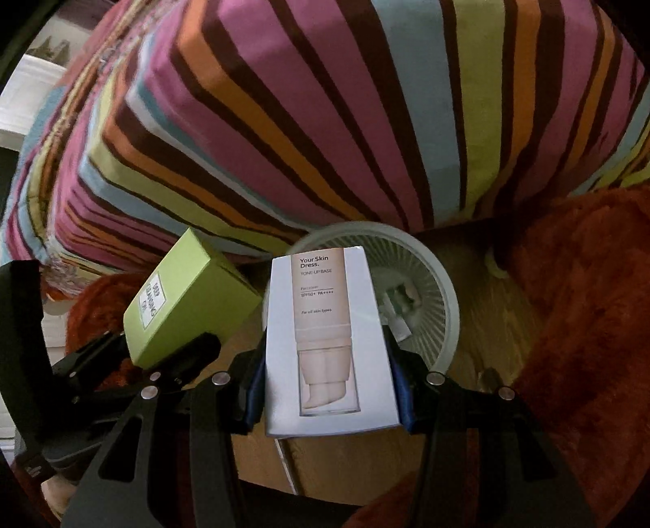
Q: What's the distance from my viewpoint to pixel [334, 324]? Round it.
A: Roughly 10 centimetres
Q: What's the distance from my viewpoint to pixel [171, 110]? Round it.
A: Roughly 9 centimetres
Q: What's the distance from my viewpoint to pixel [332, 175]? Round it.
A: Roughly 16 centimetres
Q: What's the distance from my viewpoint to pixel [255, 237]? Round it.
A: Roughly 25 centimetres
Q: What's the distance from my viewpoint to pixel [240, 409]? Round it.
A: Roughly 7 centimetres
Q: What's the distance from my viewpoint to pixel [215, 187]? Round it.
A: Roughly 16 centimetres
